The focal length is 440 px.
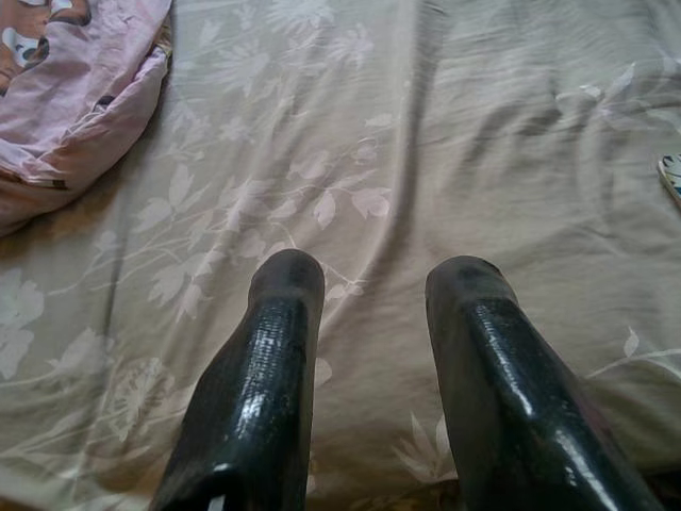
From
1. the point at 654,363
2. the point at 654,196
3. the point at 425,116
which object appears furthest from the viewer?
the point at 425,116

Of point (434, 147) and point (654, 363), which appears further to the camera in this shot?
point (434, 147)

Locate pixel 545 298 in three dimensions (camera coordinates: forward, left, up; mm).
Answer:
(313, -149, -32)

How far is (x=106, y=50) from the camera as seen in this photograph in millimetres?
473

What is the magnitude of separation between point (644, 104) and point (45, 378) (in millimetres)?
552

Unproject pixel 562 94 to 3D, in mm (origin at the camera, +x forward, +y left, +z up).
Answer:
(392, -204, 149)

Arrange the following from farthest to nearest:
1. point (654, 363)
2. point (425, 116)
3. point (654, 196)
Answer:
point (425, 116) > point (654, 196) > point (654, 363)

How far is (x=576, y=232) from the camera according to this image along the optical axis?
33.2 cm

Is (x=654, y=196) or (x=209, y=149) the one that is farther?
(x=209, y=149)

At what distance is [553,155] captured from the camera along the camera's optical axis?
1.195 feet

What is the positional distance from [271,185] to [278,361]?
0.35 m

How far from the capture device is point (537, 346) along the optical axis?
65 millimetres

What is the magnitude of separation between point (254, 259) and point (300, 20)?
0.31 meters

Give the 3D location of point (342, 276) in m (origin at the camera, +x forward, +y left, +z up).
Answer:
(0.343, 0.000, -0.017)

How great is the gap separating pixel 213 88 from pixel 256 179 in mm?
145

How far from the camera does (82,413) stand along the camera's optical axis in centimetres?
32.8

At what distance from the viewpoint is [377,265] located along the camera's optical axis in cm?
34.3

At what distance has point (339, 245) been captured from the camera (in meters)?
0.36

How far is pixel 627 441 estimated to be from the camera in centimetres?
28.5

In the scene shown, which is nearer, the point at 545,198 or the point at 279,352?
the point at 279,352

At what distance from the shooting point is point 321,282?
98 millimetres

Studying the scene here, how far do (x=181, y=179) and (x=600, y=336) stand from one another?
38.1cm

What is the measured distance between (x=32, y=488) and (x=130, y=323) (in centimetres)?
13.0
